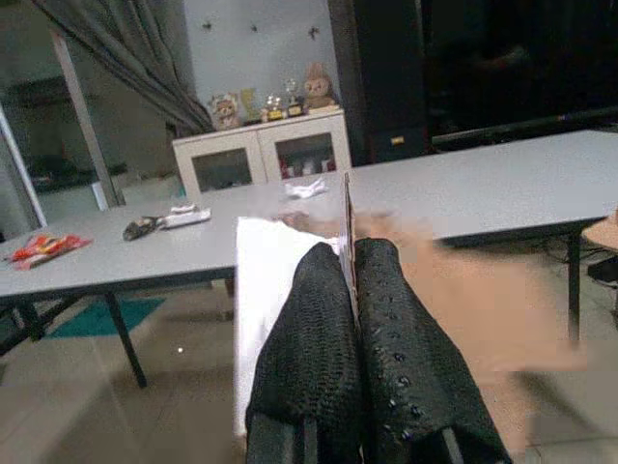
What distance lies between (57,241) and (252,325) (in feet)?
3.18

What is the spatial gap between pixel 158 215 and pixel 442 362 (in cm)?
109.6

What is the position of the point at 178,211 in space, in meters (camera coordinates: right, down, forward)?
(-0.315, -0.044, 0.923)

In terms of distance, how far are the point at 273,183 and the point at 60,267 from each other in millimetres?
616

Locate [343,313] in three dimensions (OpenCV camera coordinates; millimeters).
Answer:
(5, 14, 68)

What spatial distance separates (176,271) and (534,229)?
1.790 feet

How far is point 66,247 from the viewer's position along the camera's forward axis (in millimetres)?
884

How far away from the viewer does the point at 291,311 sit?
69mm

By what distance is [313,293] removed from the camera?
7.1 cm

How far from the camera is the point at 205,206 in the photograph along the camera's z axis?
42.08 inches

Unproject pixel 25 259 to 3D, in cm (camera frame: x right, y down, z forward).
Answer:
(-64.0, 6.6, 86.8)

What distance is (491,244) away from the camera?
1.875 feet

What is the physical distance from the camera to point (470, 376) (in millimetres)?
62

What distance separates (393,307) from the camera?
0.223 ft

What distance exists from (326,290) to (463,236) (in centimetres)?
54.1

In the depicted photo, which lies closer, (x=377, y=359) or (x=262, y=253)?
(x=377, y=359)

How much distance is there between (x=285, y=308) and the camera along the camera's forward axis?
72 mm

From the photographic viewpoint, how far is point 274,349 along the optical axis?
0.06 metres
